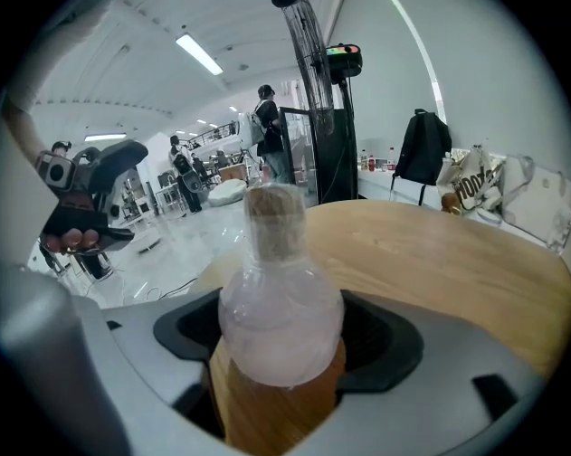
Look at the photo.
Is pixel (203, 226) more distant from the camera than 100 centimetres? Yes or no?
yes

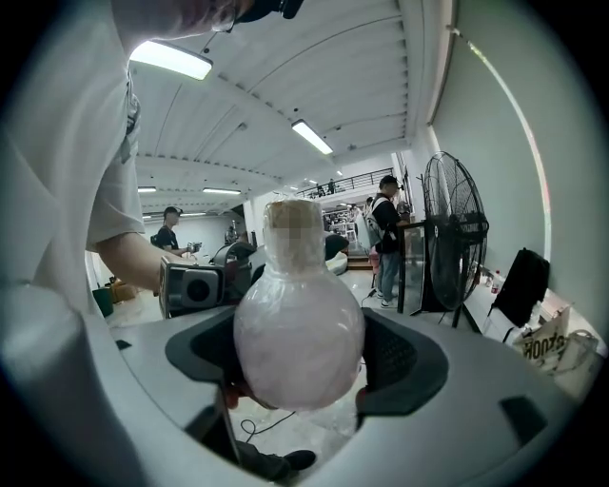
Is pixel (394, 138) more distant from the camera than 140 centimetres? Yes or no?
yes

